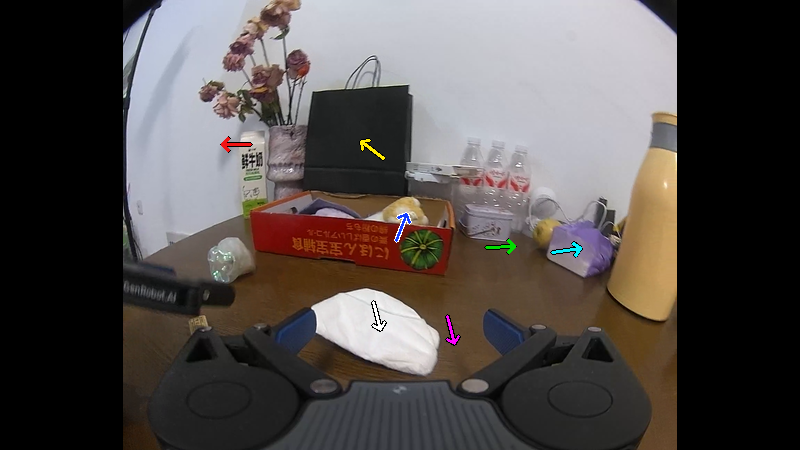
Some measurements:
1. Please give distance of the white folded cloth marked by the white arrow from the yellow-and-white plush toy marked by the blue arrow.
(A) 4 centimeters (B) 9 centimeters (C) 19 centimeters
(C)
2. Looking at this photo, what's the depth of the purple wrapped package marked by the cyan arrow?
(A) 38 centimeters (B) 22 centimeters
(A)
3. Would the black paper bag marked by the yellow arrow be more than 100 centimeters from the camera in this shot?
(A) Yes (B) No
(B)
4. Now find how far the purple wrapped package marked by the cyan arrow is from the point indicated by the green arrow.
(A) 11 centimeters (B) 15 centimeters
(B)
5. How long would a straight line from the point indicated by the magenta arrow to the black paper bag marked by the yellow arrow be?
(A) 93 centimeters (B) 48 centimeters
(B)
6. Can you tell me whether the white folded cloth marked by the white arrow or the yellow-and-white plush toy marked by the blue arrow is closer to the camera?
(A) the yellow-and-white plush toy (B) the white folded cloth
(B)
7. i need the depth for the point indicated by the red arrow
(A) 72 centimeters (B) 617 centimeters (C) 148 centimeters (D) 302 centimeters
(A)
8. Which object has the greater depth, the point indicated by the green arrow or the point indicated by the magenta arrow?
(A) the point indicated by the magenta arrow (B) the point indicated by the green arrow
(B)
